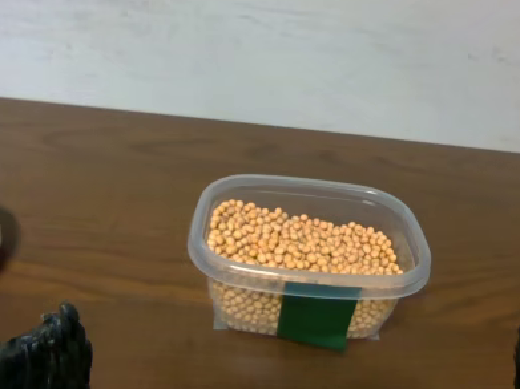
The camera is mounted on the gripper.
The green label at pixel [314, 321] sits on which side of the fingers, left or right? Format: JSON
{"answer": "right"}
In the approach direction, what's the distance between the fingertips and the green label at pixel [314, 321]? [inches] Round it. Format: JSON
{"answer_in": 6}
